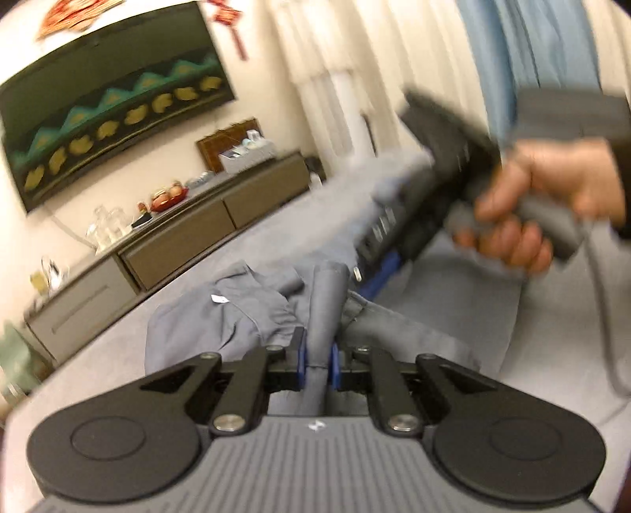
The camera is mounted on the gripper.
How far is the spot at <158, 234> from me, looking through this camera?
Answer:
About 129.2 cm from the camera.
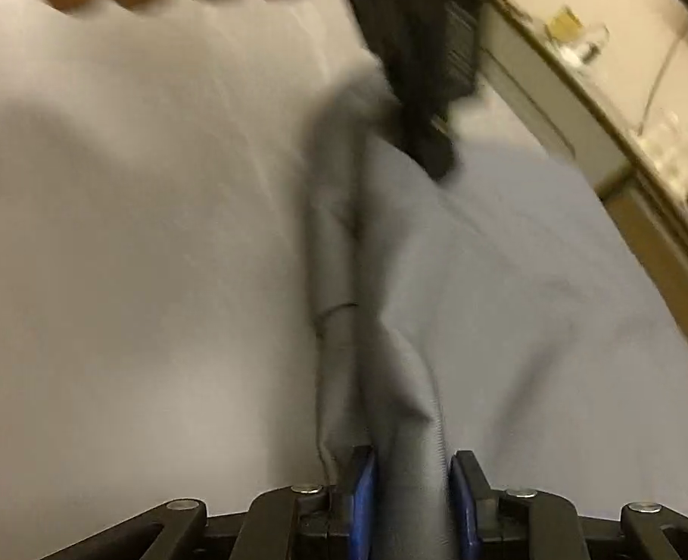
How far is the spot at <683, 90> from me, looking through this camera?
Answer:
About 143.5 cm from the camera.
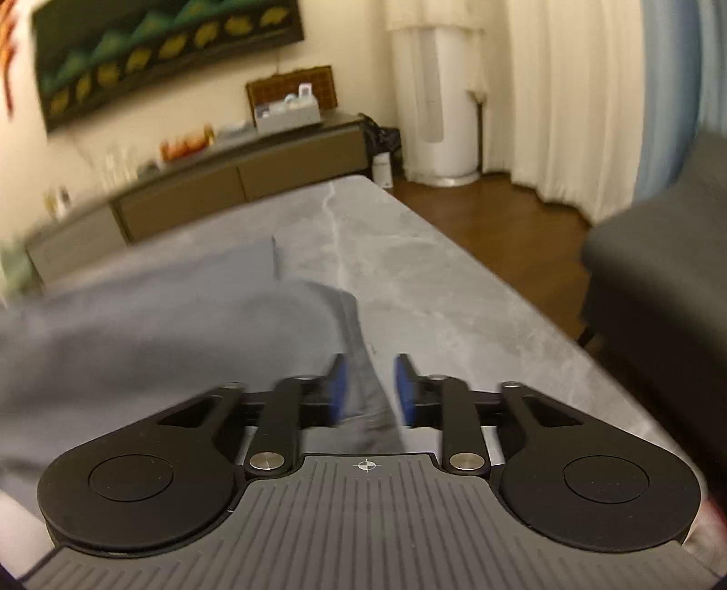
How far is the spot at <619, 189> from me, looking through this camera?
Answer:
About 110.5 cm from the camera.
